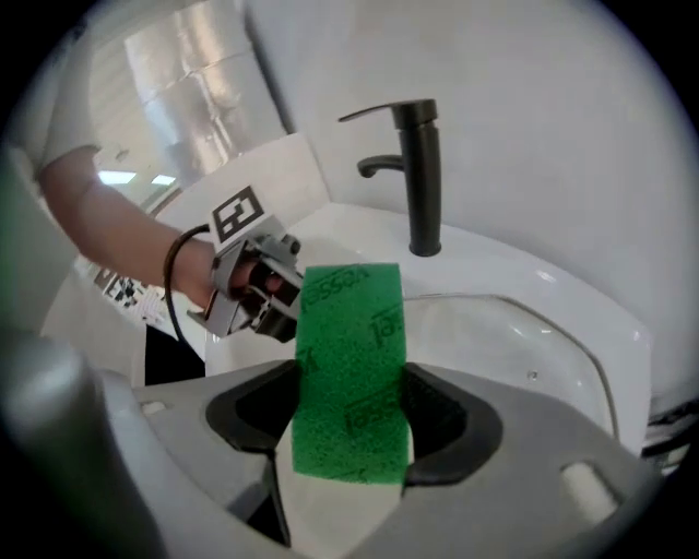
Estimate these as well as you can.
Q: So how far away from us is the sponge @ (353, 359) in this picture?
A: The sponge @ (353, 359) sits about 10.1 centimetres away.
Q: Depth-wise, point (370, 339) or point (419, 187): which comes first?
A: Point (370, 339) is closest.
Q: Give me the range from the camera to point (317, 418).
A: Looks like 8.9 centimetres.
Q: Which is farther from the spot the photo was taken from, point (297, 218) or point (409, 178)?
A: Point (297, 218) is deeper.
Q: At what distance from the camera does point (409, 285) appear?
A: The depth is 20.0 centimetres.
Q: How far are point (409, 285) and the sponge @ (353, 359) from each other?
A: Around 13.1 centimetres, point to point.
